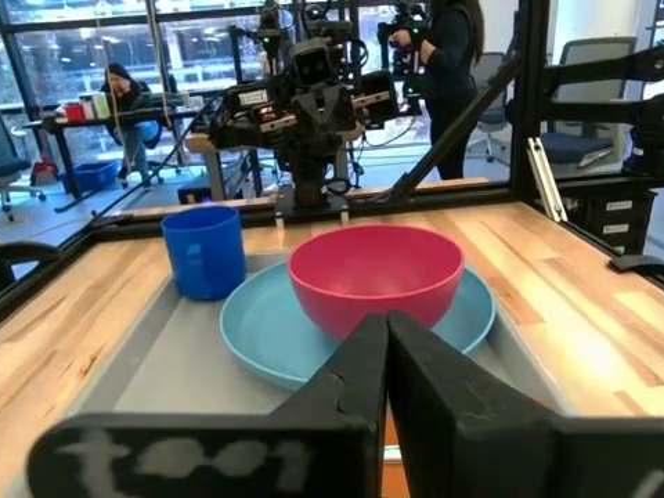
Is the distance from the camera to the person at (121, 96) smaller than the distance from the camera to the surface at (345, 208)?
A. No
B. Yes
A
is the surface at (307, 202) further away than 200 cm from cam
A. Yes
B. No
B
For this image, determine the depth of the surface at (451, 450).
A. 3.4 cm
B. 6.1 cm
B
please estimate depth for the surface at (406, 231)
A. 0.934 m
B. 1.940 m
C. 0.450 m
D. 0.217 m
C
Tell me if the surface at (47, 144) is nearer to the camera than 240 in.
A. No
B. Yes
B
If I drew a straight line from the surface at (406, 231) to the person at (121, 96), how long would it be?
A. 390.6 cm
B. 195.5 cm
A
